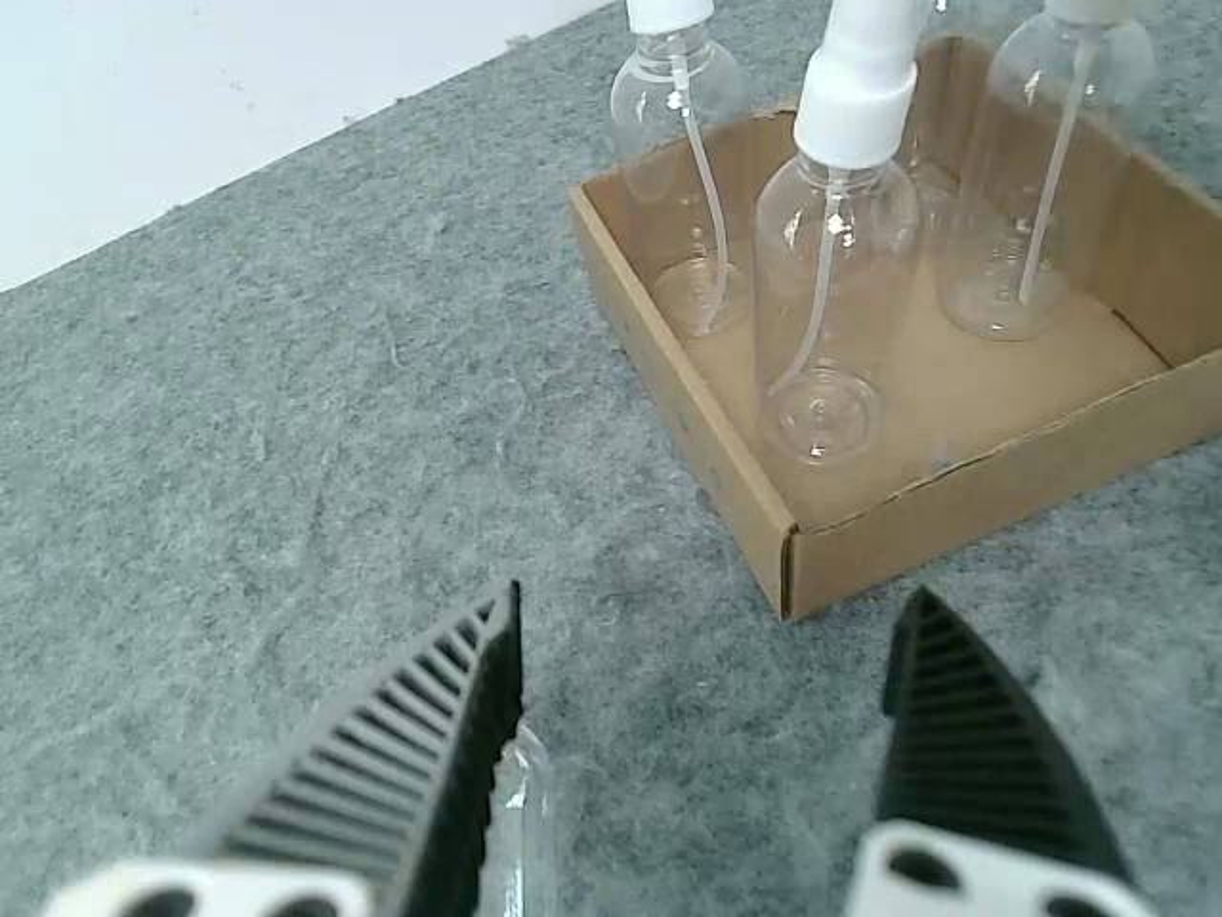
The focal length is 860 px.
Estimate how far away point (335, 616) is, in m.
0.295
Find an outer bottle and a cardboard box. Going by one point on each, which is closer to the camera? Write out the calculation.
Outer bottle: at (999, 291), depth: about 31.1 cm
Cardboard box: at (1062, 434), depth: about 23.8 cm
Compare the depths: 23.8 < 31.1
Answer: cardboard box
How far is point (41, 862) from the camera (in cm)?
26.7
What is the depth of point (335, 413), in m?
0.345
